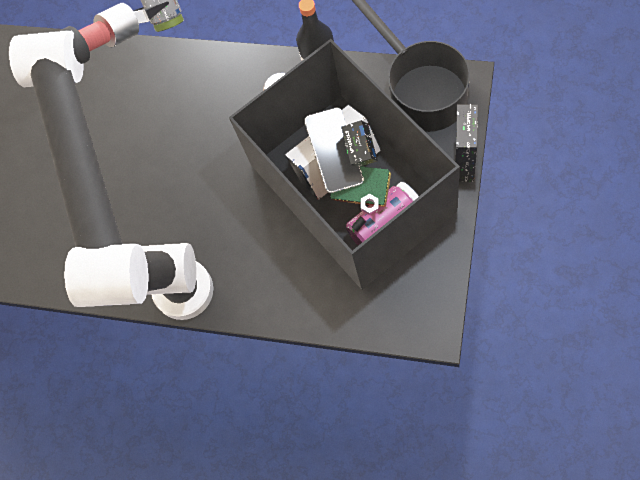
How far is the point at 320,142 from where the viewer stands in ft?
5.681

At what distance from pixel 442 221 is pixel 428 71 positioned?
0.362 meters

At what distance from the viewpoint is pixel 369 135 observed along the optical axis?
1.705 meters

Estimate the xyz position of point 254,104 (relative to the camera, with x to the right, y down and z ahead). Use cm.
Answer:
(-13.0, -26.8, 173.9)

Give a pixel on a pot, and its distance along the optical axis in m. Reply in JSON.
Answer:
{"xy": [424, 77], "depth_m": 1.942}

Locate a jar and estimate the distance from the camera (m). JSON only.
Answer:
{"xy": [165, 14], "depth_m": 1.762}

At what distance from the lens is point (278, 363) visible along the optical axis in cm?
271.9

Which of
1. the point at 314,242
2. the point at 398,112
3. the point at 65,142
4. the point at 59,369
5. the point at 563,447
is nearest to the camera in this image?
the point at 65,142

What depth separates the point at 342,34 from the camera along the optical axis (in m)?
3.103

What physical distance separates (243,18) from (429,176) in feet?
5.275

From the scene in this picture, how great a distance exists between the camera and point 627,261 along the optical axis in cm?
269.1

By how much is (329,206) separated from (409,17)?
1450 millimetres

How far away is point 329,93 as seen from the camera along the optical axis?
190.8cm

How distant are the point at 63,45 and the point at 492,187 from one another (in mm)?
1619

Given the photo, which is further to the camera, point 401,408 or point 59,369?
point 59,369

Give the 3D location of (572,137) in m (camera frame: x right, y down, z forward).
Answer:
(0.821, -0.333, 2.856)

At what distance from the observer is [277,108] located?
180.9 centimetres

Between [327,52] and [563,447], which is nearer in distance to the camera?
[327,52]

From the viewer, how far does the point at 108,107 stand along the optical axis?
2024 millimetres
